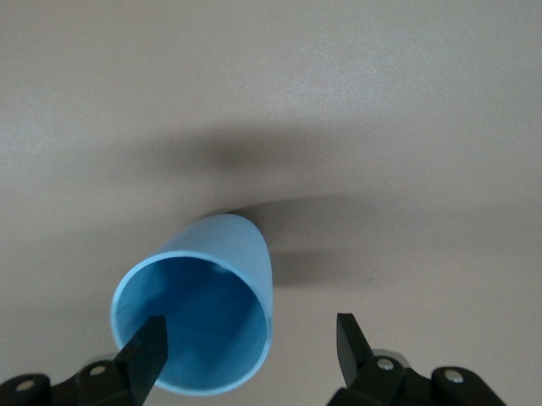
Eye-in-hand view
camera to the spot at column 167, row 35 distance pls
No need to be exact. Around 22 centimetres
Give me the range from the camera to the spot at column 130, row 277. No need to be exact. Around 15 centimetres
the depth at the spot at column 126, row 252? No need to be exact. Around 26 centimetres
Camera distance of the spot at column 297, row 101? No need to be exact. Around 23 centimetres
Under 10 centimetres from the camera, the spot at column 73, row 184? No
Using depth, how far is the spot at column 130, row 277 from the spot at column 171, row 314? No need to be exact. Around 6 centimetres
